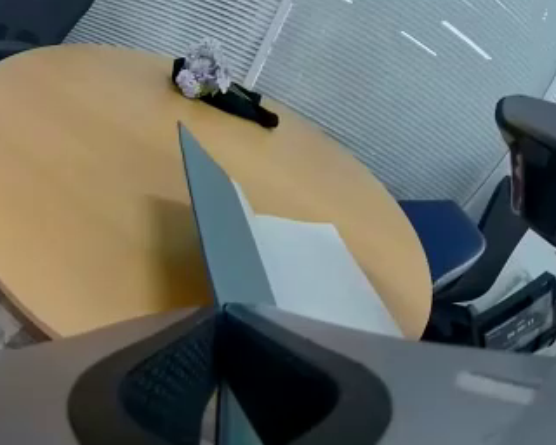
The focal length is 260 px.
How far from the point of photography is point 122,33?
0.826 meters

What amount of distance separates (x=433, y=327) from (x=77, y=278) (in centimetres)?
116.2

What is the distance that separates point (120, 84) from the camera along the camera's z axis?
406 millimetres

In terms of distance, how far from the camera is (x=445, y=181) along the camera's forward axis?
109.0cm

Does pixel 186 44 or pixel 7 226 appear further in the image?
pixel 186 44

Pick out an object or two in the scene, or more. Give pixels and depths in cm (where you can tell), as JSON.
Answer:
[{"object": "grey cover", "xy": [214, 232]}, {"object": "page", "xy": [318, 270], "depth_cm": 31.8}]

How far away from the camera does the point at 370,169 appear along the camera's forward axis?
1100 mm

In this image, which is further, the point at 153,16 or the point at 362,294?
the point at 153,16

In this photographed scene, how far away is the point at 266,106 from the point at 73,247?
0.771m

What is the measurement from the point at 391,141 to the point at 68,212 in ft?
3.628

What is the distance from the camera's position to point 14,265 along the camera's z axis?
130 mm

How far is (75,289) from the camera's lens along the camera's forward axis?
0.500 feet

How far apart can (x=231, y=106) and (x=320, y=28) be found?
0.558 metres

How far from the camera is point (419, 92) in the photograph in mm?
904

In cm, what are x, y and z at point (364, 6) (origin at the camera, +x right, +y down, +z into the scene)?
(35.1, -74.8, 75.0)

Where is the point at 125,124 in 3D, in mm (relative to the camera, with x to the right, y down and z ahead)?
(-222, -142, 323)

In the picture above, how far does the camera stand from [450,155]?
1.024 meters

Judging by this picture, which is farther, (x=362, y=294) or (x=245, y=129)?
(x=245, y=129)
